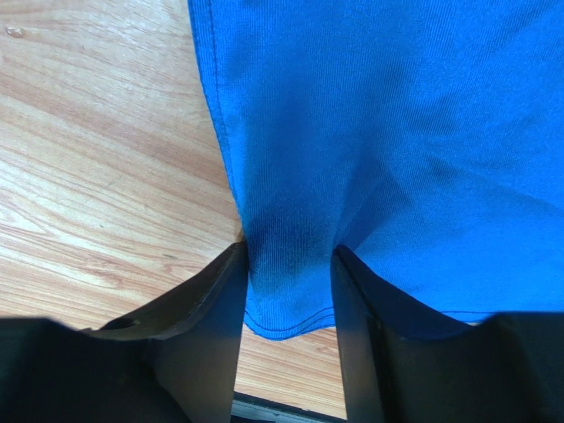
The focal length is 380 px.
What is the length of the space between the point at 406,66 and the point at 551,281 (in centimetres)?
11.6

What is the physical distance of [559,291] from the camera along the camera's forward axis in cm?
16.0

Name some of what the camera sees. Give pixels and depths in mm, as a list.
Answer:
- napkin (449, 132): 121 mm

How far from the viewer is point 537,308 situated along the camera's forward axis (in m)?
0.165

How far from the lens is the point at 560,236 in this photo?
14.4 cm

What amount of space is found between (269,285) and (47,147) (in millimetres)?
95

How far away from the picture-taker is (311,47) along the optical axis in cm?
10.9

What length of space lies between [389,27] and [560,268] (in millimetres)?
124

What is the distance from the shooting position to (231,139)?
0.405 ft

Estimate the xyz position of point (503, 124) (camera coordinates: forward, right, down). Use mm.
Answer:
(119, 71, -28)

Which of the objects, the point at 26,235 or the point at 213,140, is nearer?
the point at 213,140

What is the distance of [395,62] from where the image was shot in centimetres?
11.0

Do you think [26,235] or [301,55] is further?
[26,235]

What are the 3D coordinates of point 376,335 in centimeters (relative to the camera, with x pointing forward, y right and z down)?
(6.8, 1.7, 2.2)

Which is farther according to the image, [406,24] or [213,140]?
[213,140]

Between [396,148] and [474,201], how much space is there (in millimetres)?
37

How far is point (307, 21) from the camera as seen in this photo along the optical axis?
105 millimetres

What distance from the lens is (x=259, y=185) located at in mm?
132
